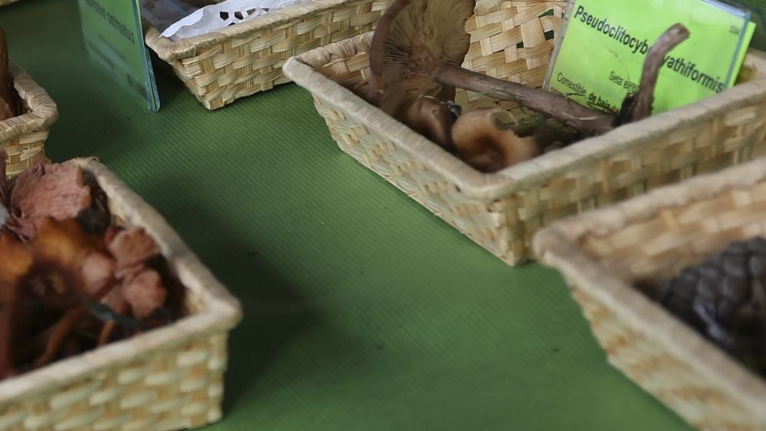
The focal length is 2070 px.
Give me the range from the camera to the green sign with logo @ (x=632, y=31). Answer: About 1070 mm.
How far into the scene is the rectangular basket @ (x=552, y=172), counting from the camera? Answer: About 978 mm.
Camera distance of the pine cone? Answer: About 902 mm.
